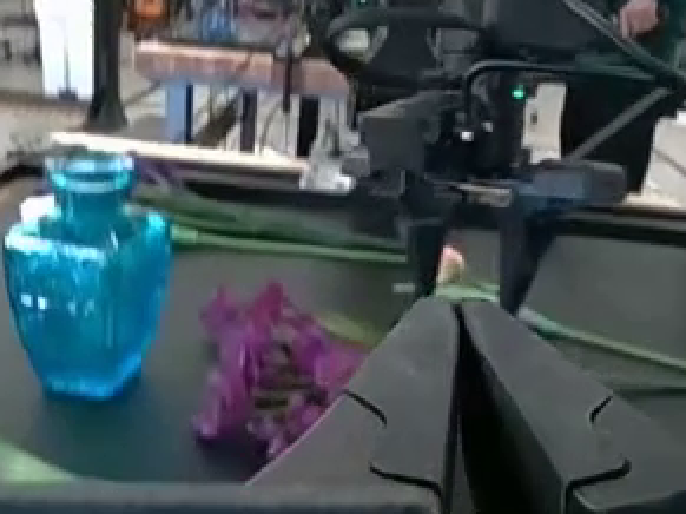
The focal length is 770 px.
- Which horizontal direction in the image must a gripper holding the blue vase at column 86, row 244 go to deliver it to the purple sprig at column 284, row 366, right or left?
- right
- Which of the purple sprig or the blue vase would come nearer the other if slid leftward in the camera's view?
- the purple sprig
